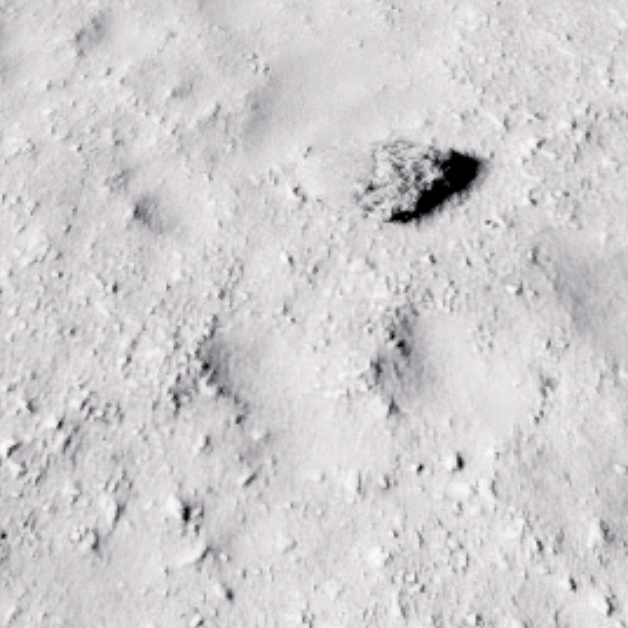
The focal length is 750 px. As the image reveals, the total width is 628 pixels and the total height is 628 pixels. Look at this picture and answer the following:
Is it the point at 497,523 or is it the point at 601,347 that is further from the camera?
the point at 601,347

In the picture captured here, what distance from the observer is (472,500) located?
4443 millimetres

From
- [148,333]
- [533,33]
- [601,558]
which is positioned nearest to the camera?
[601,558]

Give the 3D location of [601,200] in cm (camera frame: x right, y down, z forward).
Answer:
(185, -81, 543)

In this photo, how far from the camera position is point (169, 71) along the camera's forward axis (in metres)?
6.22

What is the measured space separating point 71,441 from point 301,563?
144 cm

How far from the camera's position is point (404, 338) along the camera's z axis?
4.92 m

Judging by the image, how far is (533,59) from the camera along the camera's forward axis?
6.16 metres

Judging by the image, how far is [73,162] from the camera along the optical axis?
18.6 feet

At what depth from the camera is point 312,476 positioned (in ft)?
14.7

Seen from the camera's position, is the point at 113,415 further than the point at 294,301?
No

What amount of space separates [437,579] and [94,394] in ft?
6.86

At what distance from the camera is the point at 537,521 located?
440 cm

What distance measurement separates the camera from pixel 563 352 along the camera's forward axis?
4.87m

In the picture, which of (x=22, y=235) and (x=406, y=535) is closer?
(x=406, y=535)

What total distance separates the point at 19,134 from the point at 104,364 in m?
2.36

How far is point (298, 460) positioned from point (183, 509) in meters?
0.69

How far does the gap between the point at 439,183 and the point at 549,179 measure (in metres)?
0.74

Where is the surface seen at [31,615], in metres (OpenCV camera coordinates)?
(-1.47, 1.52, 4.02)

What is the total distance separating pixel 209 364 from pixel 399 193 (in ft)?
5.86

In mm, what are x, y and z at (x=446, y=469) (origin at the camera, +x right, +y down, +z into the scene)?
(653, 780, 4519)

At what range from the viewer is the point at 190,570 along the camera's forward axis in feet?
13.8

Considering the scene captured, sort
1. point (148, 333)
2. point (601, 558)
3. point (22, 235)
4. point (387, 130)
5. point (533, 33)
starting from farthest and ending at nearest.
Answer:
point (533, 33)
point (387, 130)
point (22, 235)
point (148, 333)
point (601, 558)
